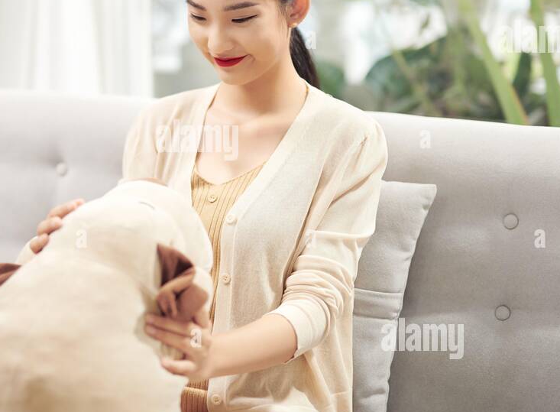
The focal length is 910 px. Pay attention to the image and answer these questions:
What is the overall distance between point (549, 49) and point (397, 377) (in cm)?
141

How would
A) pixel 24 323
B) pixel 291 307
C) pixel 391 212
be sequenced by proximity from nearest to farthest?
pixel 24 323 < pixel 291 307 < pixel 391 212

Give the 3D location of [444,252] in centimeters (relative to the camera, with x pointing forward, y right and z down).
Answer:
(151, 27, 8)

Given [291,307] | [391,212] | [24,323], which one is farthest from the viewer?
[391,212]

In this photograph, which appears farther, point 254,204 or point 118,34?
point 118,34

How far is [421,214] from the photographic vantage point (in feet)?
4.84

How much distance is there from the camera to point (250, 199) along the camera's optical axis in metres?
1.28

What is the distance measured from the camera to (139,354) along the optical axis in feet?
3.34

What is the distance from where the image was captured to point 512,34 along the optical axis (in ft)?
9.43

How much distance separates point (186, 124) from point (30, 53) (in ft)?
4.99

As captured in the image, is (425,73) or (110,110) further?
(425,73)

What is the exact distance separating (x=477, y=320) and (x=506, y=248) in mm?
123

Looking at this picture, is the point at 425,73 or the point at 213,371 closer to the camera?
the point at 213,371

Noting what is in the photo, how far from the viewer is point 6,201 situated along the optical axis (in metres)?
1.68

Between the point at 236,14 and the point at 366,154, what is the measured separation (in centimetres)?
28

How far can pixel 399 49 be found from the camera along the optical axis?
2970 mm

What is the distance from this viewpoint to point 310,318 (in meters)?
1.21

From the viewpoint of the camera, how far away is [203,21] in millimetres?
1247

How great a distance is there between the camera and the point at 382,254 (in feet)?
4.79

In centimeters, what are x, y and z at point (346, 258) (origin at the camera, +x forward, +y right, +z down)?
(128, 9, 7)

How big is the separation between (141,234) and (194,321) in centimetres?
13

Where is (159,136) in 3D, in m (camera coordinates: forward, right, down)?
(1.39, -0.19, -0.11)

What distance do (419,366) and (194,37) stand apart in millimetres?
648
